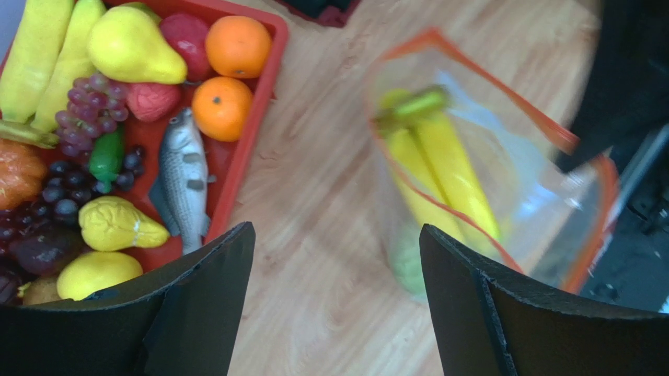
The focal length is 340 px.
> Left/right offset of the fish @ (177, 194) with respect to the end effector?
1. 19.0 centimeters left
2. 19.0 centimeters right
1
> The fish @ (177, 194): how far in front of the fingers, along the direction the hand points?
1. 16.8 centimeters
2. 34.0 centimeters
1
